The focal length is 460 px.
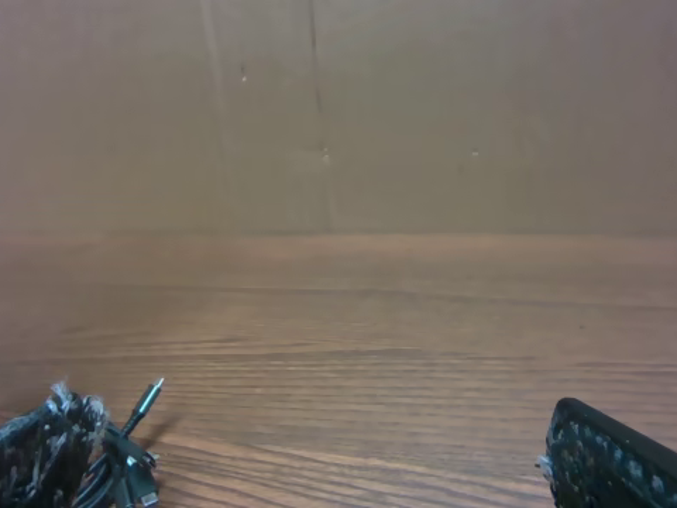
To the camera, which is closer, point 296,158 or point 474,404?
point 474,404

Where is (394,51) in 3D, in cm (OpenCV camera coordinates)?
(6.6, -24.1, 54.4)

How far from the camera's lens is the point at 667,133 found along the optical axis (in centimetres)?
52.2

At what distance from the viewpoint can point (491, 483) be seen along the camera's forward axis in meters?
0.283

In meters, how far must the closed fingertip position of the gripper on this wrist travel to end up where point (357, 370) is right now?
0.300

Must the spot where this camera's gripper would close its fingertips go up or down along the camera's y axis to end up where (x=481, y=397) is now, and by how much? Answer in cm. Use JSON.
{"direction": "down", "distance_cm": 7.4}

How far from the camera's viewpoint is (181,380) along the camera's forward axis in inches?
15.51

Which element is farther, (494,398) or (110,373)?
(110,373)

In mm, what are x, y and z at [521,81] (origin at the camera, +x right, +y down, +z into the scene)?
(211, -200, 530)

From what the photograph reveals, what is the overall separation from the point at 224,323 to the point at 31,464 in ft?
1.321

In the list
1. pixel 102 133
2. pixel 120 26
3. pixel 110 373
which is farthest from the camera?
pixel 102 133

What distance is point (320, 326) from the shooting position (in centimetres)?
45.0

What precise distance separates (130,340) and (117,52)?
406mm

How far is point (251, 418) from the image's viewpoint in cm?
34.8

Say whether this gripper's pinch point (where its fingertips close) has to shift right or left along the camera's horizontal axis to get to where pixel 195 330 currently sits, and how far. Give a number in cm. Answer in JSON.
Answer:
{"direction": "left", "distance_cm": 14.3}

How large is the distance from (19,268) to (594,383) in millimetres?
719

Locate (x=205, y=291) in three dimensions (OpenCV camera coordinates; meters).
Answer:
(-0.156, 0.044, 0.533)

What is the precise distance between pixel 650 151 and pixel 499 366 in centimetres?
34.9

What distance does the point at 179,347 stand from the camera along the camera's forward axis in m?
0.438

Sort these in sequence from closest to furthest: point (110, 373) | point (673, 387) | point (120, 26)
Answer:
point (673, 387)
point (110, 373)
point (120, 26)

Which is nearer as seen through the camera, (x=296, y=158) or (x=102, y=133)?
(x=296, y=158)

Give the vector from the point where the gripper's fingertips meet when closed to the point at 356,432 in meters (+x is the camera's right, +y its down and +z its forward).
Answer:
(0.015, 0.093, 0.233)

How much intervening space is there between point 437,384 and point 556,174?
13.45 inches

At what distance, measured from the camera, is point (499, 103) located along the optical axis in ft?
1.788

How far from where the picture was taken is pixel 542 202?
58.3 cm

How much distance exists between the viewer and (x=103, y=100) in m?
0.647

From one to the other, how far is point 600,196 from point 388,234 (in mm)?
266
